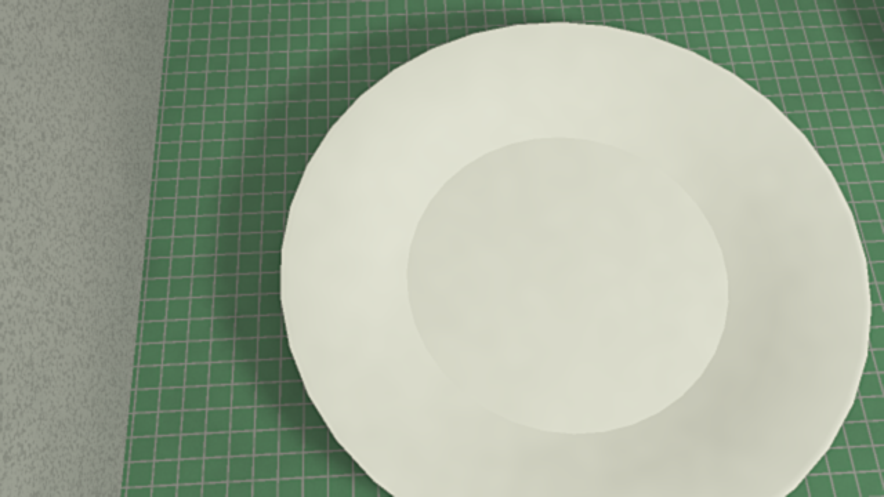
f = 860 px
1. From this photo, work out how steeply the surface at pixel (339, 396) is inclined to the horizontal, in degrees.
24°.
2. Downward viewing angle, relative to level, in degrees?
65°.
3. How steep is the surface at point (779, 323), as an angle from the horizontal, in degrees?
24°.
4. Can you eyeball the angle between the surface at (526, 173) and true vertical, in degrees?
90°.
